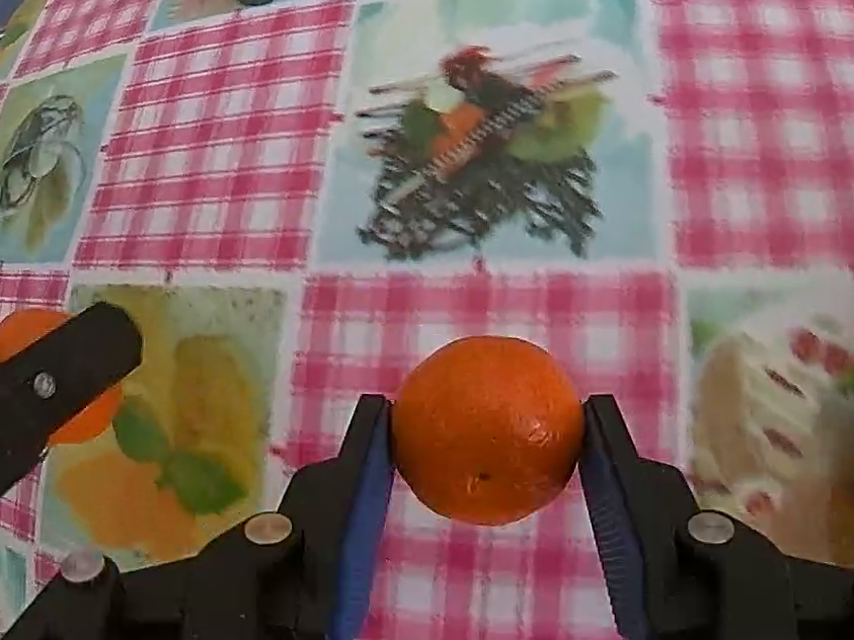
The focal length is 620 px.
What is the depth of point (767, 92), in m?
0.199
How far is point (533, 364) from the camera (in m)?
0.111
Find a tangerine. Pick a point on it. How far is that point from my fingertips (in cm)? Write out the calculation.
Where the fingertips would meet: pixel (485, 424), depth: about 12.9 cm
Tangerine: pixel (485, 414), depth: about 10.4 cm
Forward = object depth - fingertip depth = 10.4 - 12.9 = -2.5 cm
Right of the fingertips: about 0.0 cm
Down from the fingertips: about -0.9 cm
Straight-line distance = sqrt(forward^2 + right^2 + down^2) = sqrt((-2.5)^2 + 0.0^2 + (-0.9)^2) = 2.7 cm
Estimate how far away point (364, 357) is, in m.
0.196
